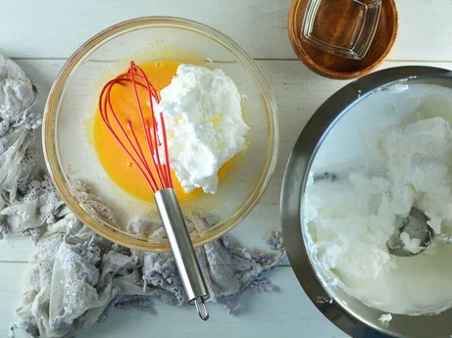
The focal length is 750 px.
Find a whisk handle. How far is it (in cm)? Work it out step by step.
Pixel: (182, 250)
Edge pixels: (163, 189), (206, 319)
Span in the image = sqrt((206 - 163)**2 + (319 - 189)**2) = 137 px
True span ~ 11.6 cm
Depth = focal length * true span / span in the image = 750 * 11.6 / 137 = 63.5 cm
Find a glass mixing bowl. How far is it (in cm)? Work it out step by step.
Pixel: (84, 158)
Edge pixels: (47, 107), (275, 160)
Span in the image = sqrt((275 - 47)**2 + (160 - 107)**2) = 234 px
True span ~ 22.6 cm
Depth = focal length * true span / span in the image = 750 * 22.6 / 234 = 72.4 cm
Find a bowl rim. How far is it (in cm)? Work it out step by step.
Pixel: (60, 92)
Edge pixels: (42, 137), (277, 123)
Span in the image = sqrt((277 - 42)**2 + (137 - 123)**2) = 235 px
True span ~ 22.4 cm
Depth = focal length * true span / span in the image = 750 * 22.4 / 235 = 71.5 cm
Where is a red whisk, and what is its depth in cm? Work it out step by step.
Pixel: (156, 174)
Edge pixels: (121, 74), (205, 319)
Span in the image = sqrt((205 - 121)**2 + (319 - 74)**2) = 259 px
True span ~ 23.8 cm
Depth = focal length * true span / span in the image = 750 * 23.8 / 259 = 68.9 cm
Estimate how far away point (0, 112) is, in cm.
72.7
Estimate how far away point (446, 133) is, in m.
0.66
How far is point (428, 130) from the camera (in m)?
0.66
